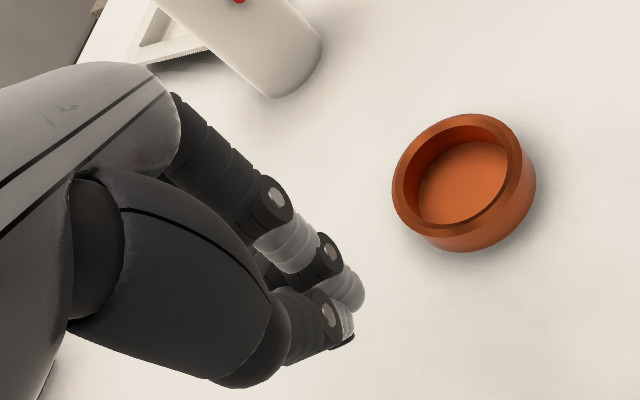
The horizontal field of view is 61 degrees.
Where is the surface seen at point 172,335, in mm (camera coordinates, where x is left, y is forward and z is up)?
(25, 91, -23)

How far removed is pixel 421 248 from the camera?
0.250 meters

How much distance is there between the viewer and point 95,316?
0.083 metres

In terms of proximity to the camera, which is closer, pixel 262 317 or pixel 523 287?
pixel 262 317

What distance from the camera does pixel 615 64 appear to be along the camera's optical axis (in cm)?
23.1

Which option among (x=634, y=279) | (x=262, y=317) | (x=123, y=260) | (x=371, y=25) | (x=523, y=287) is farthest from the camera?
(x=371, y=25)

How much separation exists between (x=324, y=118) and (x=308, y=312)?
0.209 metres

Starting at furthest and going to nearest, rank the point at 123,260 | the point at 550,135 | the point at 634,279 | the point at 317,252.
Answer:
the point at 550,135
the point at 634,279
the point at 317,252
the point at 123,260

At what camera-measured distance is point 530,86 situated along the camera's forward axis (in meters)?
0.251

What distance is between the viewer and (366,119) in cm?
30.7

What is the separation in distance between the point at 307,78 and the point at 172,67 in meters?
0.182

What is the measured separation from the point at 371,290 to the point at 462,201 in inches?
2.33

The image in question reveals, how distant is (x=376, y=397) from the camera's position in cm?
23.2

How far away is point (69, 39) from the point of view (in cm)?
320.9

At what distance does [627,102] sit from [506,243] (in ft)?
0.246

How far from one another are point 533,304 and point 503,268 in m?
0.019

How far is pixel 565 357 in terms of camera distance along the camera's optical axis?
194 millimetres

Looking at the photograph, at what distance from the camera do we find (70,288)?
0.075 meters

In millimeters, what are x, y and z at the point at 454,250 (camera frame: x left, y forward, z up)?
(-59, 236, -22)

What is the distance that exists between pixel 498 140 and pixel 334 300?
11.6 centimetres

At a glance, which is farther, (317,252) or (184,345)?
(317,252)

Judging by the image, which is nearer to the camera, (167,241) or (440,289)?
(167,241)

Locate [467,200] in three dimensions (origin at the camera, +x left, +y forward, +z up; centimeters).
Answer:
(-6.6, 24.2, 0.0)
